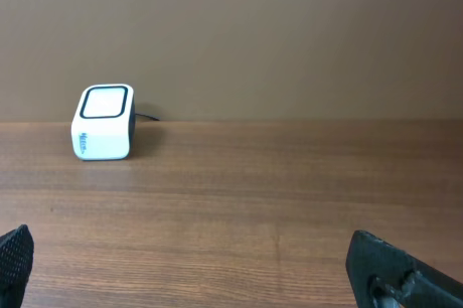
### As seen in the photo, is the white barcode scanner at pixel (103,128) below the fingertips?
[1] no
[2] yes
1

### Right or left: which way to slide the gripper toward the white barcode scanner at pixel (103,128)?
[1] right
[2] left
2

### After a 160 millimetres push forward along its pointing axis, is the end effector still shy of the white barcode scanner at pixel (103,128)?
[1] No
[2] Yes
2

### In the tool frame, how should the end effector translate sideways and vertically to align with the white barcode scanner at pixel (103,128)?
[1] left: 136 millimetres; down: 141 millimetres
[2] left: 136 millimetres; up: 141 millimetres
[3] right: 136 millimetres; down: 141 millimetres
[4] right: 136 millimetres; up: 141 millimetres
1

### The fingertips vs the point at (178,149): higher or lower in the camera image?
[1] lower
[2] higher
1

